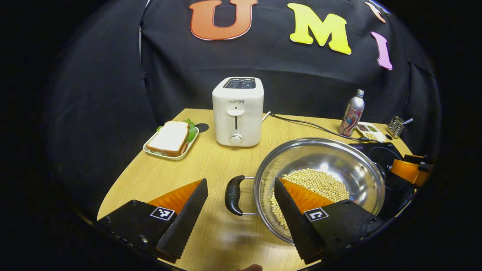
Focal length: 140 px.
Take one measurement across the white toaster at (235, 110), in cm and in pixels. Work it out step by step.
Real span: about 11.0 cm
Opposite edges: (213, 110), (262, 112)
Span in pixels = sqrt((262 - 213)^2 + (112 - 110)^2) = 49 px
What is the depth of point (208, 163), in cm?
29.1
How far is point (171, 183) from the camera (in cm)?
22.9
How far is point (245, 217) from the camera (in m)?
0.180
